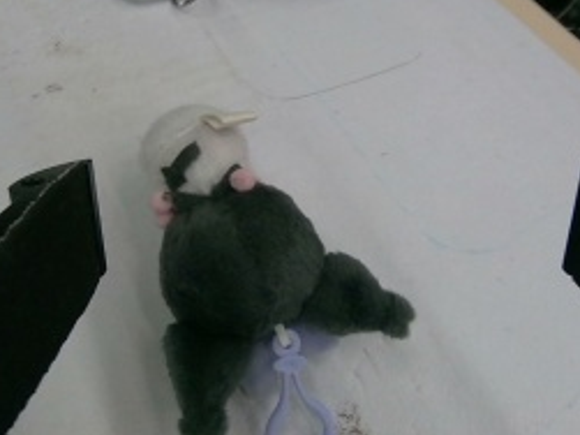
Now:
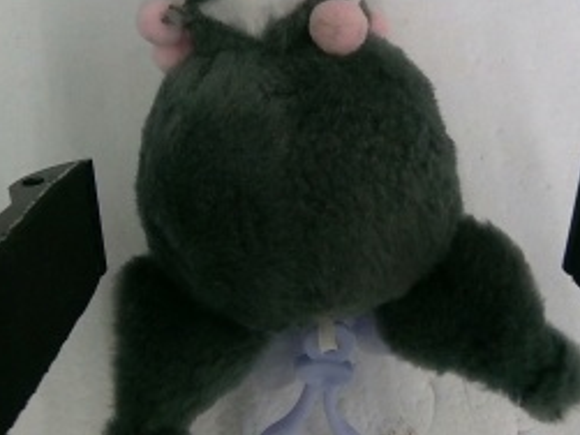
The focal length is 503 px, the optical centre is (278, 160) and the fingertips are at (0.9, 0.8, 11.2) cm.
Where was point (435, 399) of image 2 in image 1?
[361, 382]
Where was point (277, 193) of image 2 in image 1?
[238, 249]
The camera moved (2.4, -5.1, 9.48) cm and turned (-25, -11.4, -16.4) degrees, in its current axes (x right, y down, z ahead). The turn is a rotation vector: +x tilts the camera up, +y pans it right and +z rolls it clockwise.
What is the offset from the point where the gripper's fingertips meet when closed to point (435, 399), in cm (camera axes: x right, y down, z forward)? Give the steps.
In image 1: (361, 382)
Lens distortion: small
Without the rotation = (361, 382) rotated by (25, 11.4, 16.4) degrees = (422, 183)
Disparity in y = 183 - 399 = -216 px
Pixels from centre = 183 - 160 = 23 px
Depth = (focal length · move down - pixels from centre · move ahead) / disparity = (503 · (-5.1) - 23 · 9.48) / (-216) = (-2565.3 - 218.04) / (-216) = -2783.34 / (-216) = 12.9 cm
Right of the camera = (x - centre x) · depth / focal length = (435 - 278) · 12.9 / 503 = 4.0 cm
Down from the camera = (y - centre y) · depth / focal length = (399 - 160) · 12.9 / 503 = 6.1 cm
Offset = (right, down, depth) - fingertips = (4.0, 6.1, 12.9) - (0.9, 0.8, 11.2) = (3.1, 5.3, 1.7) cm
Is that point where the fingertips would close? no
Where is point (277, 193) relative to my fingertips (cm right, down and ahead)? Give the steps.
In image 1: (238, 249)
Lens distortion: small
Without the rotation = (238, 249) rotated by (25, 11.4, 16.4) degrees = (347, 27)
Disparity in y = 27 - 193 = -166 px
Pixels from centre = 27 - 160 = -133 px
Depth = (focal length · move down - pixels from centre · move ahead) / disparity = (503 · (-5.1) - (-133) · 9.48) / (-166) = (-2565.3 - (-1260.84)) / (-166) = -1304.46 / (-166) = 7.9 cm
Right of the camera = (x - centre x) · depth / focal length = (277 - 278) · 7.9 / 503 = 0.0 cm
Down from the camera = (y - centre y) · depth / focal length = (193 - 160) · 7.9 / 503 = 0.5 cm
Offset = (right, down, depth) - fingertips = (0.0, 0.5, 7.9) - (0.9, 0.8, 11.2) = (-0.9, -0.3, -3.3) cm
Is that point where the fingertips would close? maybe
